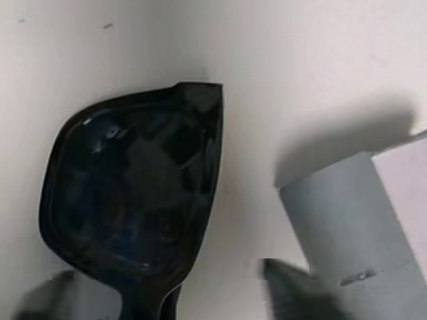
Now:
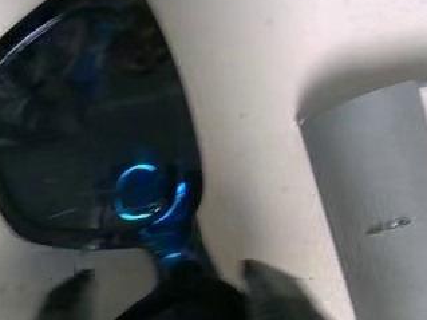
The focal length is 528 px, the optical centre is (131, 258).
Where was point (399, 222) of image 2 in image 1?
[366, 275]
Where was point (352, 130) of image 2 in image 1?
[320, 195]
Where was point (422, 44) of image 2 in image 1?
[386, 103]
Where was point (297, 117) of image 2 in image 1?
[275, 183]
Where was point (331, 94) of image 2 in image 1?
[305, 159]
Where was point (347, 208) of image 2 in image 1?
[324, 261]
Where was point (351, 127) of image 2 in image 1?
[319, 192]
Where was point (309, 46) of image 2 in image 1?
[281, 120]
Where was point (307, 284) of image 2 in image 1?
out of view
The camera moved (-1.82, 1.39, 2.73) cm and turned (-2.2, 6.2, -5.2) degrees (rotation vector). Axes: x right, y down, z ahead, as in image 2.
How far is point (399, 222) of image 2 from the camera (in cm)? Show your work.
Same point in image 1: (366, 275)
Lens distortion: small
With the camera's turn undone = (366, 275) rotated by (2.2, -6.2, 5.2) degrees = (299, 272)
Parallax in x = 299 - 399 = -100 px
Pixels from centre = 299 - 131 = 168 px
Depth = (focal length × move right - pixels from centre × move ahead) / parallax = (528 × (-1.82) - 168 × 2.73) / (-100) = (-960.96 - 458.64) / (-100) = -1419.6 / (-100) = 14.2 cm
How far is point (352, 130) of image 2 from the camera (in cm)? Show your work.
Same point in image 1: (320, 195)
Lens distortion: small
With the camera's turn undone = (320, 195) rotated by (2.2, -6.2, 5.2) degrees = (264, 191)
Parallax in x = 264 - 352 = -88 px
Pixels from centre = 264 - 131 = 133 px
Depth = (focal length × move right - pixels from centre × move ahead) / parallax = (528 × (-1.82) - 133 × 2.73) / (-88) = (-960.96 - 363.09) / (-88) = -1324.05 / (-88) = 15.0 cm
